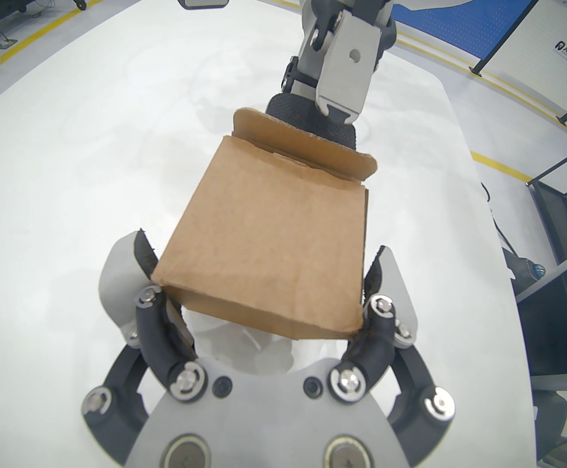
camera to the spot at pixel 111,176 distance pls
17.1 cm

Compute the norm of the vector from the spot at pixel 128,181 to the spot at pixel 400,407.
21.8 cm

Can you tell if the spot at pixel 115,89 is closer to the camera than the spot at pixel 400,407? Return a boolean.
False

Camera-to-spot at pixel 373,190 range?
23.0 cm

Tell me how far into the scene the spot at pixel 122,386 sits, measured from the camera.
6.6 cm

